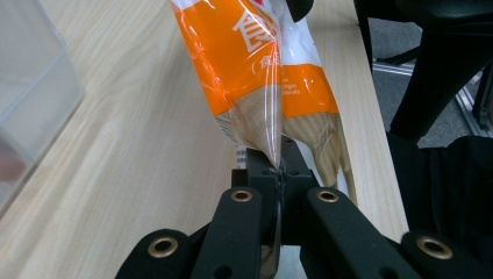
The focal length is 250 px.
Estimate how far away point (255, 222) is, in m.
0.062
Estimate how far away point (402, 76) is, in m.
1.231
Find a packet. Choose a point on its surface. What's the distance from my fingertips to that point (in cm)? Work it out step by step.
Where the fingertips would meet: pixel (269, 154), depth ~ 11.2 cm
Packet: pixel (230, 29), depth ~ 11.2 cm
Ahead = object depth - fingertip depth = 11.2 - 11.2 = 0.0 cm
Right of the fingertips ~ -1.7 cm
Down from the fingertips ~ -5.6 cm
Distance = sqrt(ahead**2 + right**2 + down**2) = sqrt(0.0**2 + (-1.7)**2 + (-5.6)**2) = 5.9 cm
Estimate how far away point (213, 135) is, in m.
0.210
